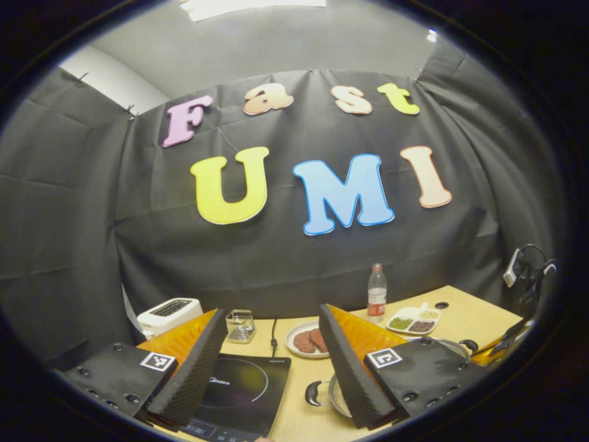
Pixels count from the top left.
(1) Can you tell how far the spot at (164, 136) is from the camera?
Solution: Roughly 78.3 centimetres
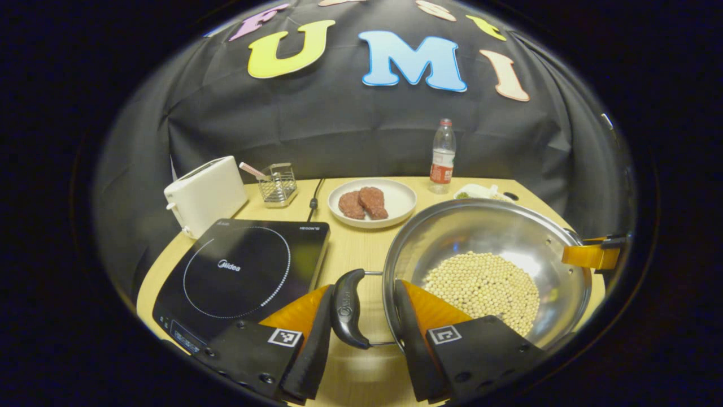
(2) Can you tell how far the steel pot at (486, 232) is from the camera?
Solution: Roughly 22.0 centimetres
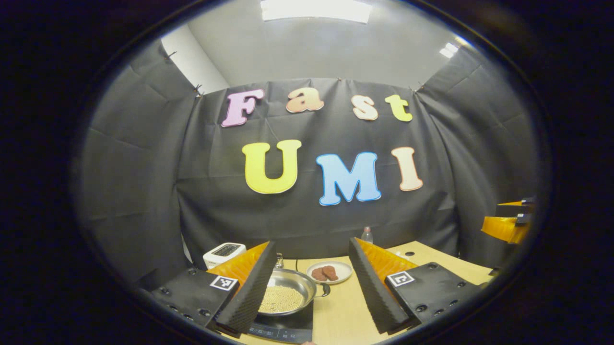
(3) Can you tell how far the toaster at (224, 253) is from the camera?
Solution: Roughly 50.8 centimetres
